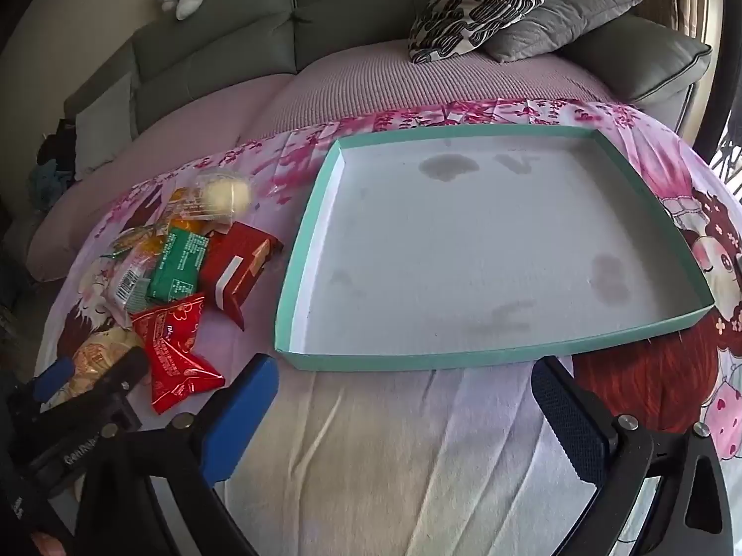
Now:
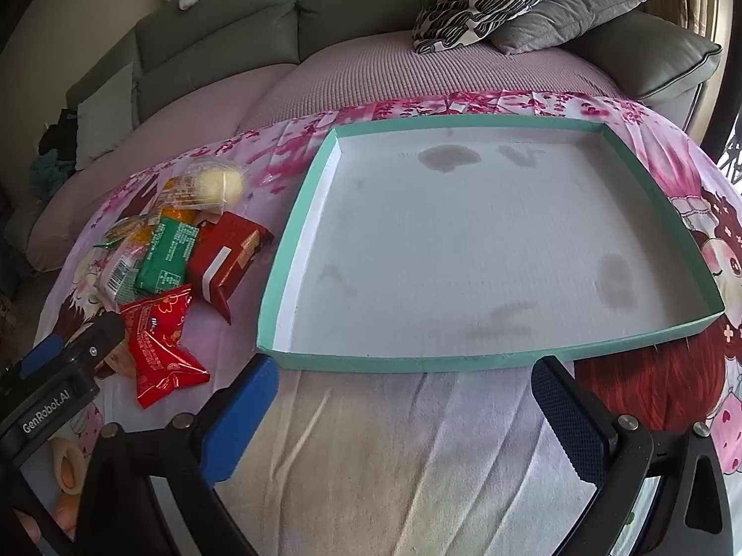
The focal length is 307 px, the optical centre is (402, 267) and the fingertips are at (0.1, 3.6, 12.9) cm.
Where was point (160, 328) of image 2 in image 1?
[175, 335]
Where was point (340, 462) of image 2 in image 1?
[356, 455]
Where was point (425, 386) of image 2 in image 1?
[434, 382]
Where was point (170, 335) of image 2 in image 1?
[184, 341]
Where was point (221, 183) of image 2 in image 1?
[229, 194]
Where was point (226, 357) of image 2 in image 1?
[240, 362]
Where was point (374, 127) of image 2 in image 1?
[376, 139]
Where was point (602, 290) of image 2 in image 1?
[596, 287]
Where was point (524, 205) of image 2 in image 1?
[520, 210]
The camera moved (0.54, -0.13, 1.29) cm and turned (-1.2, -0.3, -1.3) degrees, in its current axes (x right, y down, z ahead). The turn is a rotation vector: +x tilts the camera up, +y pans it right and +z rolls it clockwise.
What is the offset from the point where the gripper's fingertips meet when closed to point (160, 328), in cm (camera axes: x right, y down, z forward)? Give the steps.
Same point in image 1: (175, 335)
Lens distortion: too large to triangulate
Estimated depth: about 15.7 cm
Right of the camera: about -16.5 cm
Down from the camera: about 4.1 cm
From the fingertips = (right, down, depth) - fingertips = (-16.5, 4.1, 15.7) - (0.1, 3.6, 12.9) = (-16.6, 0.5, 2.8) cm
Between the fingers? no
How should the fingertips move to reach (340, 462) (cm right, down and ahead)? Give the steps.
Same point in image 1: (356, 455)
Lens distortion: too large to triangulate
Estimated depth: about 13.5 cm
Right of the camera: about -3.3 cm
Down from the camera: about 10.2 cm
From the fingertips = (right, down, depth) - fingertips = (-3.3, 10.2, 13.5) - (0.1, 3.6, 12.9) = (-3.4, 6.6, 0.6) cm
Between the fingers? no
